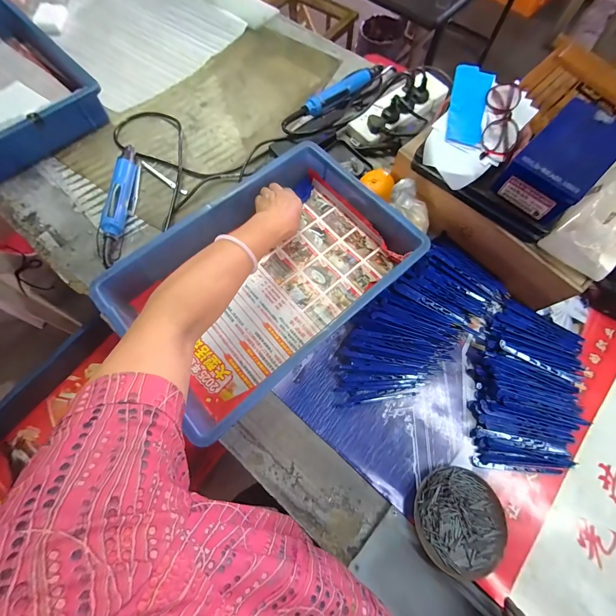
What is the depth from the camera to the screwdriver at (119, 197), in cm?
54.2
